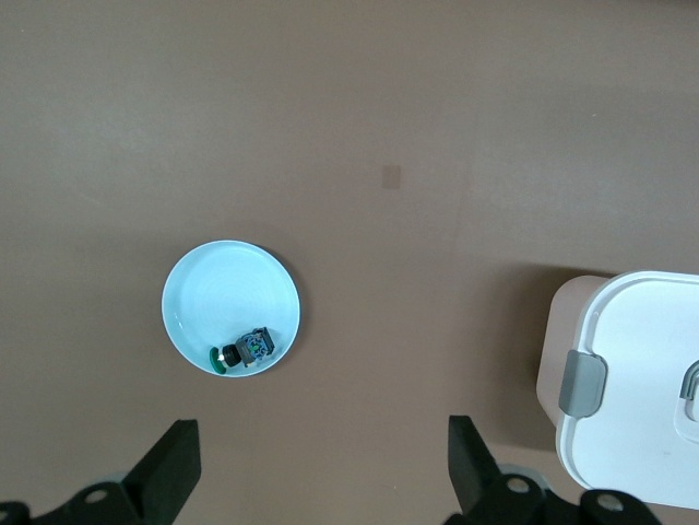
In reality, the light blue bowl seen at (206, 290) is 0.185 m wide.
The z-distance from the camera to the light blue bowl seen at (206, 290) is 0.574 m.
